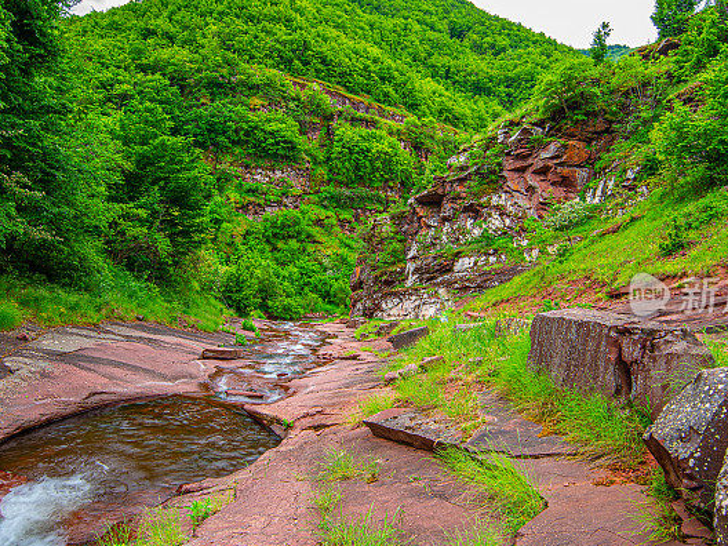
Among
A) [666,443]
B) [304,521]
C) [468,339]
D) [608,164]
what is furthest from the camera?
[608,164]

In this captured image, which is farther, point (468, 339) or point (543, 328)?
point (468, 339)

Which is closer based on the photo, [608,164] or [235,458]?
[235,458]

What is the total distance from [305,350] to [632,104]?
2402 centimetres

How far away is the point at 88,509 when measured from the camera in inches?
210

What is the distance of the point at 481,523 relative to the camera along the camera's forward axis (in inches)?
133

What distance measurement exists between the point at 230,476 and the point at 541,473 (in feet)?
13.9

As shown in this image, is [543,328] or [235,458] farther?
[235,458]

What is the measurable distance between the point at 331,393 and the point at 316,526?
5930mm

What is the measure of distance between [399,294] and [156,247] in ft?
53.2

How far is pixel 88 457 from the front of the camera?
22.4 ft

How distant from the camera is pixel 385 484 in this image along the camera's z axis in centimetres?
466

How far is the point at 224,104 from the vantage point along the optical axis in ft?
257

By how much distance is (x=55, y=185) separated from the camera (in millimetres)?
14018

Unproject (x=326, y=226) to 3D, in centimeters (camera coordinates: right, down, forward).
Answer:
(-630, -778, 7612)

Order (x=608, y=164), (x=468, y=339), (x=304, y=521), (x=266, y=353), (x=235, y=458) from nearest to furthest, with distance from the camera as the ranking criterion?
(x=304, y=521) → (x=235, y=458) → (x=468, y=339) → (x=266, y=353) → (x=608, y=164)

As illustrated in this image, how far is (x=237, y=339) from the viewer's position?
21124 mm

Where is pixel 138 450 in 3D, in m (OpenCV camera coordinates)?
(-3.68, 2.93, 7.20)

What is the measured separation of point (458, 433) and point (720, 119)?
569 inches

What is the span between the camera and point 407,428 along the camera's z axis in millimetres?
5564

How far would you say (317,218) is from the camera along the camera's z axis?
2997 inches

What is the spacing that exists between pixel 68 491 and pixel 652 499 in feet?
21.9

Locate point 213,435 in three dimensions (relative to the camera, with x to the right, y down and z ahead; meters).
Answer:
(-2.80, 3.05, 8.16)
